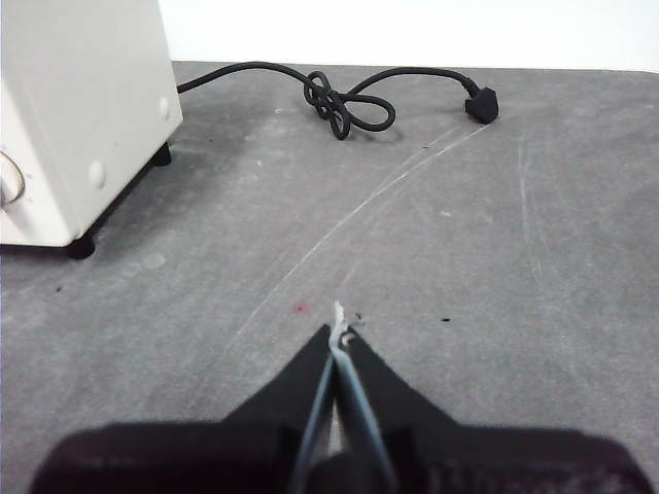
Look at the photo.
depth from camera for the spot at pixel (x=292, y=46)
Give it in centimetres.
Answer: Maybe 69.1 centimetres.
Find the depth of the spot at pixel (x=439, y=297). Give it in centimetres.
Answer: 29.8 centimetres from the camera.
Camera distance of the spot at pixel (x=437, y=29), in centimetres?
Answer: Looks like 66.0 centimetres.
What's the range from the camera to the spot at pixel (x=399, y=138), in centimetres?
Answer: The spot at pixel (x=399, y=138) sits about 49.6 centimetres away.
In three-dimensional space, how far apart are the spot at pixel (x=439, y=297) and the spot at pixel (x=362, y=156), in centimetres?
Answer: 20.6 centimetres or so.
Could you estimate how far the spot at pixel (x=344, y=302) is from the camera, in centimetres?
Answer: The camera is 29.5 centimetres from the spot at pixel (x=344, y=302).
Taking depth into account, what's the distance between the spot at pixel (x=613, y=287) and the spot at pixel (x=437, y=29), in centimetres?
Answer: Roughly 48.9 centimetres.
